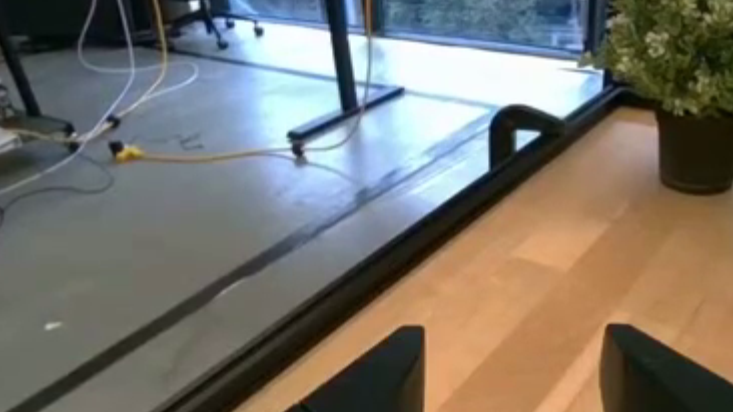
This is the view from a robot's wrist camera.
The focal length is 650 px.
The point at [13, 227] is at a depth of 2.59 metres.
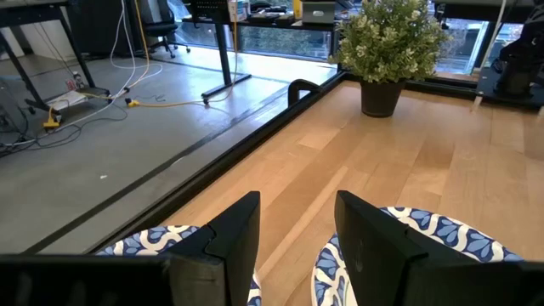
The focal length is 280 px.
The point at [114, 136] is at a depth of 2.33 metres.
